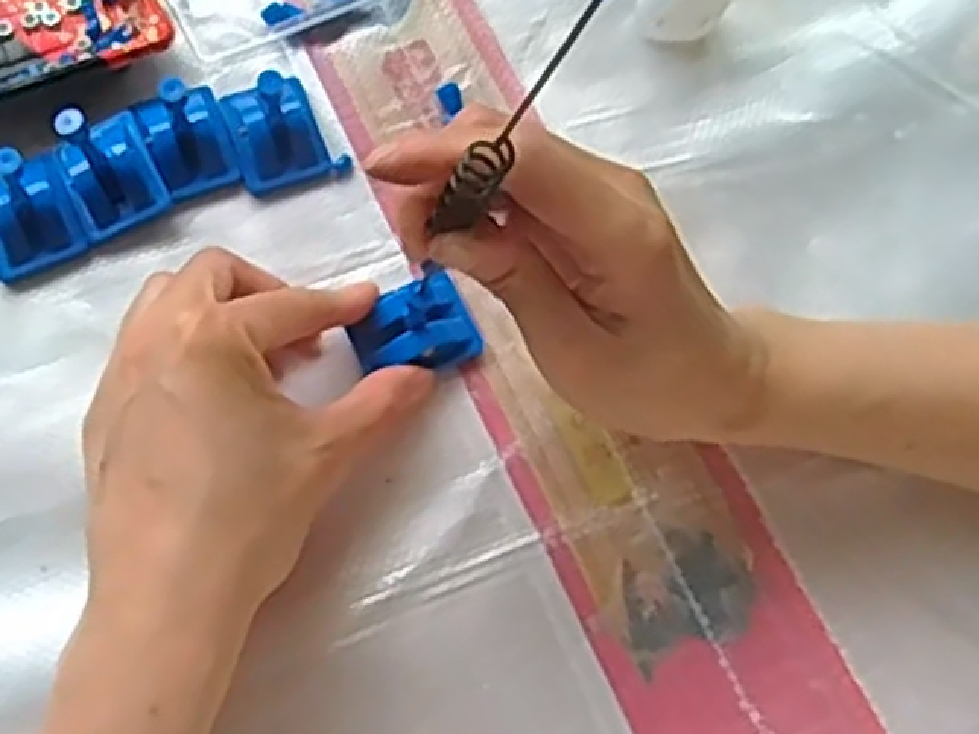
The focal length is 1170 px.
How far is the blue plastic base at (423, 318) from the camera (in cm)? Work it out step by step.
Edge pixels: (358, 363), (467, 305)
Real size ≈ 4.4 cm
Size in the image = √((467 − 358)² + (363 − 305)²) = 123 px
Distance = focal length × real size / size in the image = 1170 × 4.4 / 123 = 41.9 cm
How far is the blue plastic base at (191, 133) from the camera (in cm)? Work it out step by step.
Edge pixels: (164, 80), (215, 193)
Real size ≈ 4.6 cm
Size in the image = √((215 − 164)² + (193 − 80)²) = 124 px
Distance = focal length × real size / size in the image = 1170 × 4.6 / 124 = 43.4 cm
